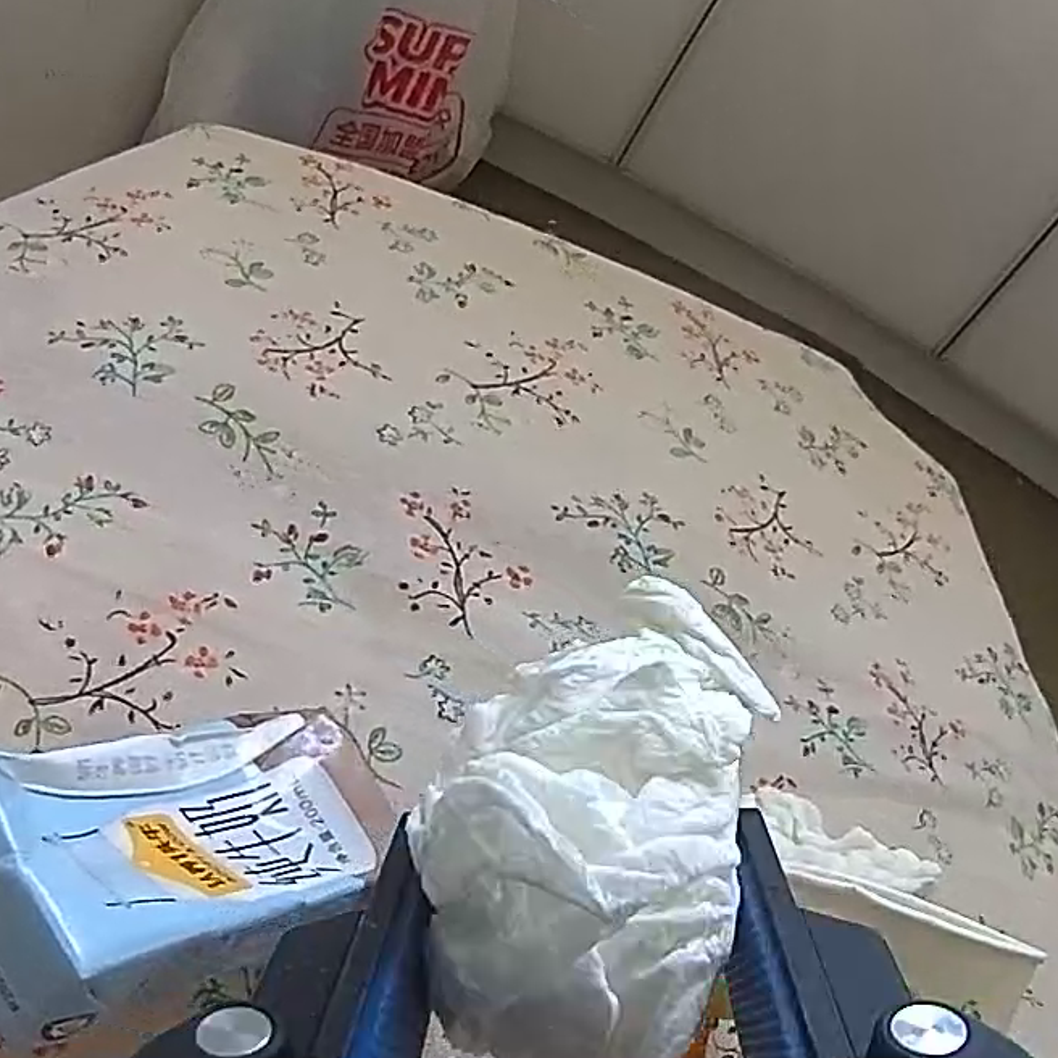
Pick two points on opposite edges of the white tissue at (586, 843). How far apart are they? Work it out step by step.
Actual size ≈ 3.3 cm
Opposite edges: (434, 782), (736, 904)
Size in pixels = √((736 − 434)² + (904 − 782)²) = 326 px
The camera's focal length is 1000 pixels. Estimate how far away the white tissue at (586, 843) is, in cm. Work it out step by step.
Distance = focal length × actual size ÷ size in pixels = 1000 × 3.3 ÷ 326 = 10.1 cm
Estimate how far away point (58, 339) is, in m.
0.32
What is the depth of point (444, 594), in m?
0.33
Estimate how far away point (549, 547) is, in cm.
36.3
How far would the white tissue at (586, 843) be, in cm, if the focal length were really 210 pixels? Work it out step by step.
Distance = focal length × actual size ÷ size in pixels = 210 × 3.3 ÷ 326 = 2.1 cm
